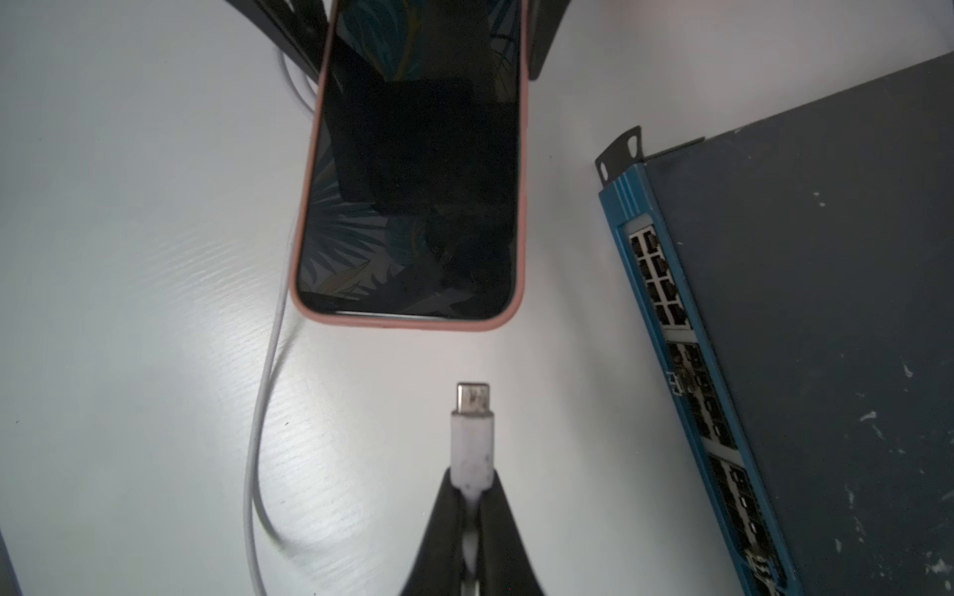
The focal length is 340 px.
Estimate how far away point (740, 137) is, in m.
0.19
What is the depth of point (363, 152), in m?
0.10
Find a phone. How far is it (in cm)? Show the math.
Pixel: (412, 230)
Endpoints: (308, 158), (524, 166)
Apparent size = √((524 - 308)² + (166 - 158)²) = 216 px
True size ≈ 6.7 cm
Depth = focal length · true size / apparent size = 340 · 6.7 / 216 = 10.5 cm
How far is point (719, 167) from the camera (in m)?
0.19
